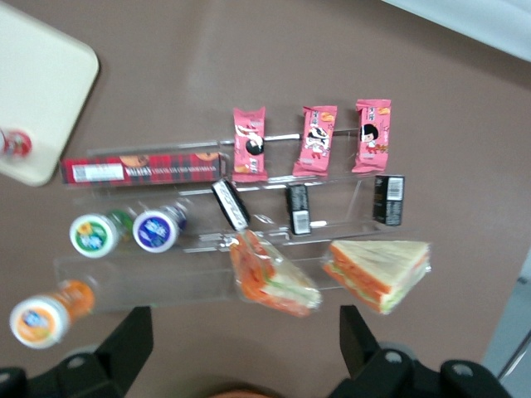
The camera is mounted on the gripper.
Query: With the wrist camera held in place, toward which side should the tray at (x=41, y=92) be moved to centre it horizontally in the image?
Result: Right.
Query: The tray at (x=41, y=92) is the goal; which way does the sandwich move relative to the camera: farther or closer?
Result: Farther.
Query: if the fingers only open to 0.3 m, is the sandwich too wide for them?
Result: No.
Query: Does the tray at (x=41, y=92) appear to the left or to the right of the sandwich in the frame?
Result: Left.
